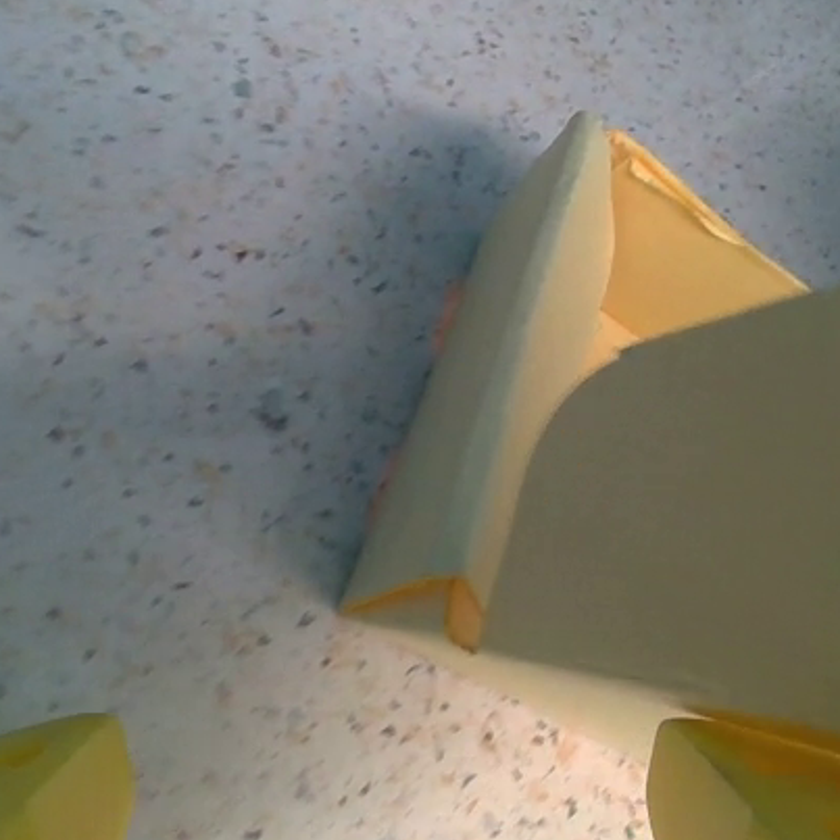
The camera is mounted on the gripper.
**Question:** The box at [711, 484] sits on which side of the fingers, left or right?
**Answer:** Right.

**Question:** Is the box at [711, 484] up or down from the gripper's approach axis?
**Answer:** Up.

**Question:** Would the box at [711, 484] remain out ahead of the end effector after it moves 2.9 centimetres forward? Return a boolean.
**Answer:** False

